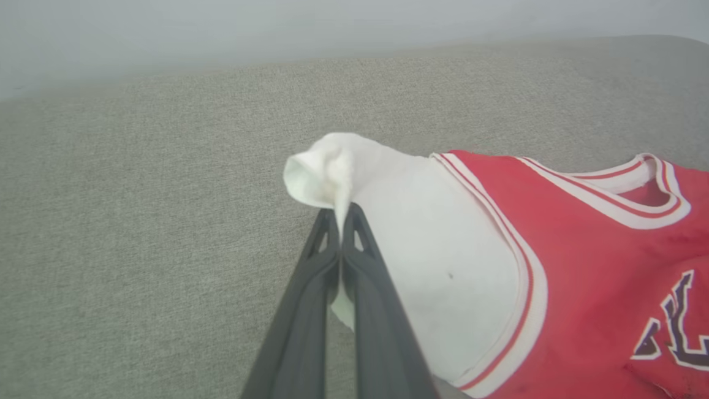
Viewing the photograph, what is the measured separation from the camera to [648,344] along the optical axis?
0.569 ft

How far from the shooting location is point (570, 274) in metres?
0.194

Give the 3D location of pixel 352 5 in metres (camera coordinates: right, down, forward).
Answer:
(-0.004, -0.265, 0.397)

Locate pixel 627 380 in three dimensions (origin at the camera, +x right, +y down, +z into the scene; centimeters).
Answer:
(16.1, 10.7, 17.0)

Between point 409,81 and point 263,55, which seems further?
point 263,55

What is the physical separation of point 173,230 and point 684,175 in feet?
1.391

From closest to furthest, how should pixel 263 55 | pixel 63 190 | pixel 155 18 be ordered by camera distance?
1. pixel 63 190
2. pixel 155 18
3. pixel 263 55

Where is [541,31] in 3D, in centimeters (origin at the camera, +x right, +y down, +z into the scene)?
(32.3, -29.1, 49.8)

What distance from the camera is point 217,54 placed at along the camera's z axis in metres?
0.417

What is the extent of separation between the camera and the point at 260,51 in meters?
0.426

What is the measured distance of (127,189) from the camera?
0.686 feet

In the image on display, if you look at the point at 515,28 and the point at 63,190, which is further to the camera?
the point at 515,28

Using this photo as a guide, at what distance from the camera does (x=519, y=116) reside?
287mm

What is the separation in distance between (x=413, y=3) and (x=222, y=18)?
0.263m

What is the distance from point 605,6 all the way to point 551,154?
0.437 metres

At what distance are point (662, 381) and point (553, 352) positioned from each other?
7.0cm

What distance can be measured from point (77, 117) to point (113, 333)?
0.193m

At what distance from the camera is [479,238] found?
7.33 inches

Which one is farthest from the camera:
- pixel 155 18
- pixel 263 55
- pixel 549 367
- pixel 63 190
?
pixel 263 55

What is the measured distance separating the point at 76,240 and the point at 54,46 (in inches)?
13.70

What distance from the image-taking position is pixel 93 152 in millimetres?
224

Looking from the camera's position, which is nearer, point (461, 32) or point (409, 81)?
point (409, 81)

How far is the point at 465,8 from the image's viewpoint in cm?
43.4
